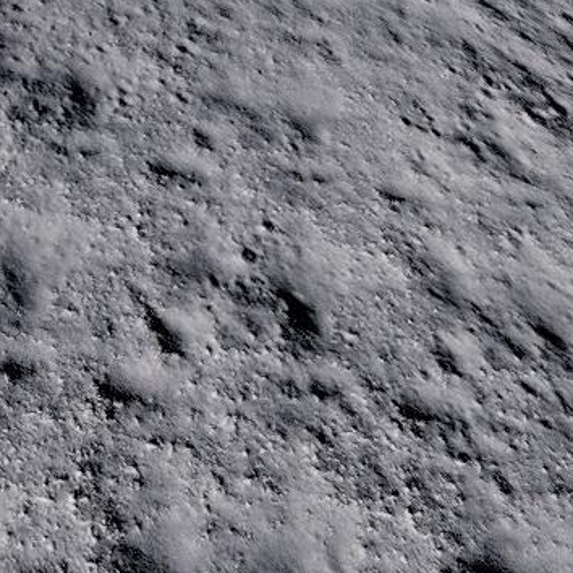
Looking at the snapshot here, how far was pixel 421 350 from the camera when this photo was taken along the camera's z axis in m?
7.83

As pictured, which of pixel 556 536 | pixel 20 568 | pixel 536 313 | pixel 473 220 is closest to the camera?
pixel 20 568

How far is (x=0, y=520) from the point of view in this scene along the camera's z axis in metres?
5.92

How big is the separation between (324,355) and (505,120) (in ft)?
23.4

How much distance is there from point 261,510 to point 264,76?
332 inches

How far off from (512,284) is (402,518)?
14.7 ft

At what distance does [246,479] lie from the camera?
6480mm

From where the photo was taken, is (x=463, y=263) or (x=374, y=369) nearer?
(x=374, y=369)

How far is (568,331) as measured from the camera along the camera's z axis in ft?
27.5

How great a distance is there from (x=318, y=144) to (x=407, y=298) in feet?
11.8

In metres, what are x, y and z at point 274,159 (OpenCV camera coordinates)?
(-0.21, -2.33, 9.64)

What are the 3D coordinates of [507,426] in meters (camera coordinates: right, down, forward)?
(3.17, 2.02, 7.30)

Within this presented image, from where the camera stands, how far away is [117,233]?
8.32m

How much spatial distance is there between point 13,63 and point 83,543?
879 centimetres

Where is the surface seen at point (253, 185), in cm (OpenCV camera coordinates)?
(-57, -177, 923)

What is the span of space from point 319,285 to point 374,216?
1870 mm

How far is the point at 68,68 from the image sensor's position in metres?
10.2

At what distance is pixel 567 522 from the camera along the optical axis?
262 inches

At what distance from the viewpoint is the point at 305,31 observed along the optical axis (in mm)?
11904

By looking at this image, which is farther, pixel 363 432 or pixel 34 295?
pixel 34 295

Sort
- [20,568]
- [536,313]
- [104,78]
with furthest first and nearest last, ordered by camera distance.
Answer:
1. [104,78]
2. [536,313]
3. [20,568]

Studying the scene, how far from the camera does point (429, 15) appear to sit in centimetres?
1296

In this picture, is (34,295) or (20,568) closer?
(20,568)
